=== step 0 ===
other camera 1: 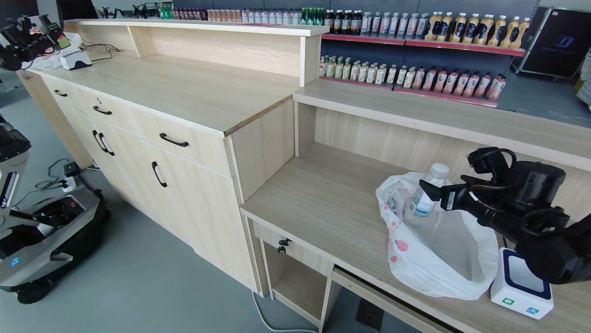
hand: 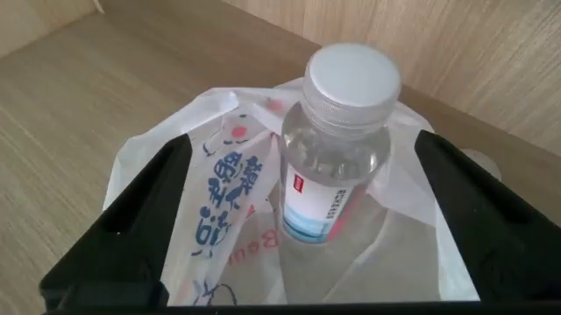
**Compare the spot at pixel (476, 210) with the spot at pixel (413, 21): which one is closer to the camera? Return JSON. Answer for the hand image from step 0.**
{"estimate": "spot at pixel (476, 210)"}

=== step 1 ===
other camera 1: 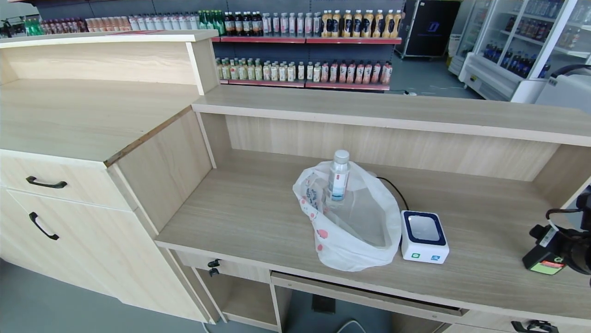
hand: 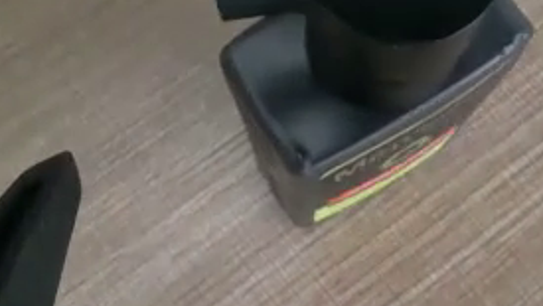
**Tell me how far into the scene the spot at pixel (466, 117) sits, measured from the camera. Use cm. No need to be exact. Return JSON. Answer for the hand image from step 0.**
{"estimate_cm": 36}

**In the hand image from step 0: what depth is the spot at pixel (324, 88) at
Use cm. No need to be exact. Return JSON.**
{"estimate_cm": 11}

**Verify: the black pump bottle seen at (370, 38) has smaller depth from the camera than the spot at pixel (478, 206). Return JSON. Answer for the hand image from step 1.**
{"estimate": true}

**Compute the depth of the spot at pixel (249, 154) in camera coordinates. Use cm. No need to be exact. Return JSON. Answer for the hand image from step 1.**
{"estimate_cm": 24}

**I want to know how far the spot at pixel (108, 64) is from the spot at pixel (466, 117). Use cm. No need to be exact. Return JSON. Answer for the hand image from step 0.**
{"estimate_cm": 48}

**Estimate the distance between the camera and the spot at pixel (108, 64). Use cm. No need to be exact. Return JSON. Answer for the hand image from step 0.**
{"estimate_cm": 40}

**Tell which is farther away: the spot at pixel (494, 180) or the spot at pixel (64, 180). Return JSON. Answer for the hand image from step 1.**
{"estimate": "spot at pixel (494, 180)"}

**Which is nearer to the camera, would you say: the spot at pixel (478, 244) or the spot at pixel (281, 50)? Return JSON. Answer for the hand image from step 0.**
{"estimate": "spot at pixel (478, 244)"}

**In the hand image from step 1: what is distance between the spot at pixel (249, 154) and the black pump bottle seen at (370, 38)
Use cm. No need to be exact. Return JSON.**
{"estimate_cm": 14}

